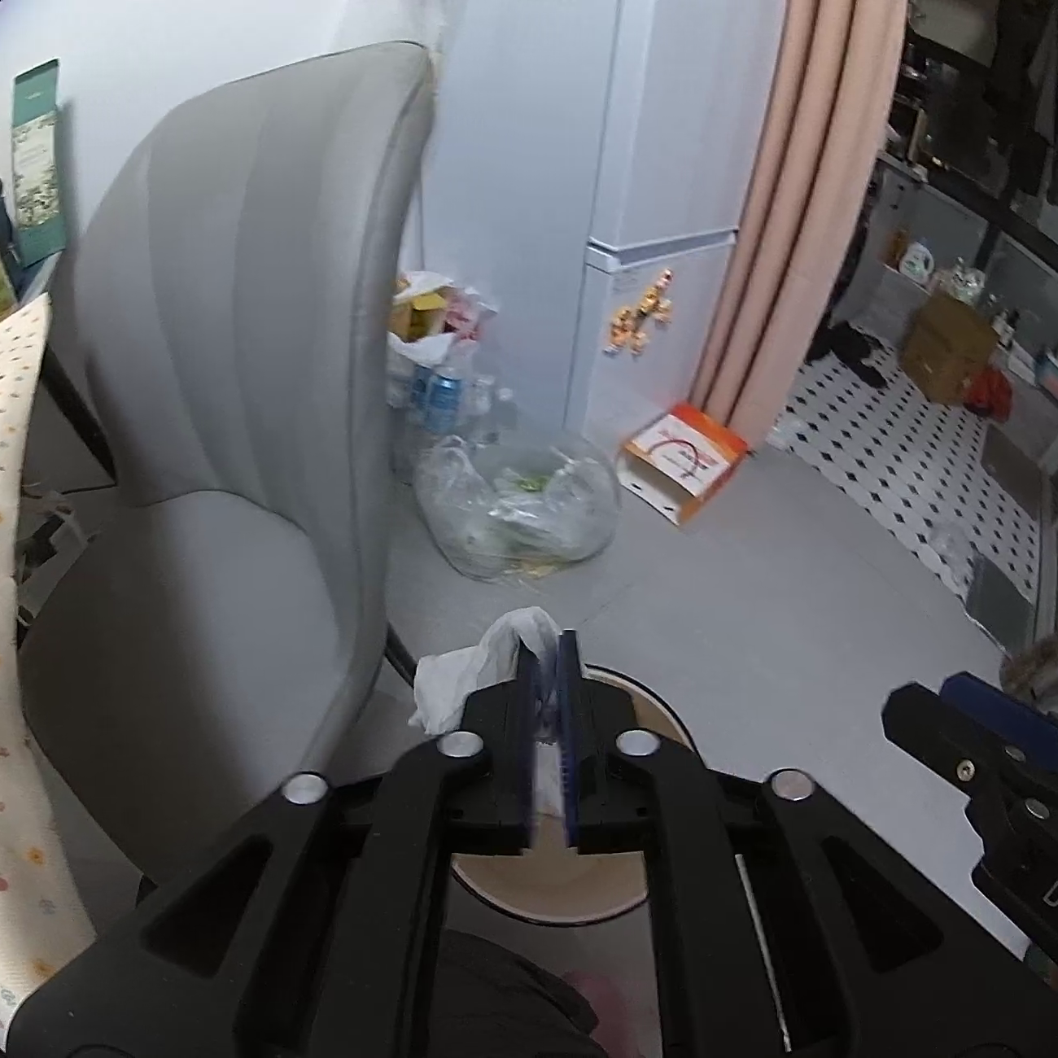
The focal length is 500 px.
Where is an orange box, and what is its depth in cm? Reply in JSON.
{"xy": [680, 461], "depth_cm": 110.1}
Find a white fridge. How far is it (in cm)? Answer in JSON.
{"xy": [590, 159], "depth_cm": 60.3}
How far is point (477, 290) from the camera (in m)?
0.959
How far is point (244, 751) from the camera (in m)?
0.344
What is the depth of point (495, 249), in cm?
85.1
